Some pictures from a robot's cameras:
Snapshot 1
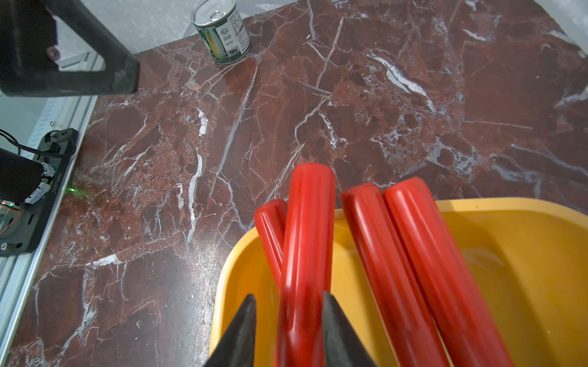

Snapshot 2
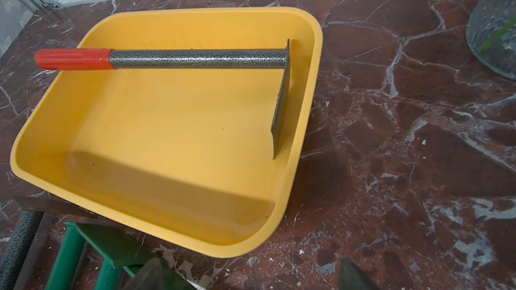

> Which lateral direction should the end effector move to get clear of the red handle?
Right.
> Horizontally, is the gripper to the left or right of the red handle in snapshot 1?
Left.
